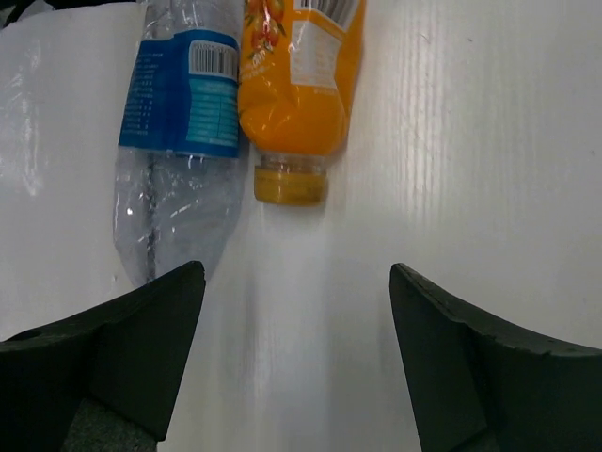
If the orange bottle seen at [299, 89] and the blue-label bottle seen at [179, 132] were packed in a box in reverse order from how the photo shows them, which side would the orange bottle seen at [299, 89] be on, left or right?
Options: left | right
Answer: left
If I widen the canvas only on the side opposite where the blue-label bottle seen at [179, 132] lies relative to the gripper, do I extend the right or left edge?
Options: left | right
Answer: right
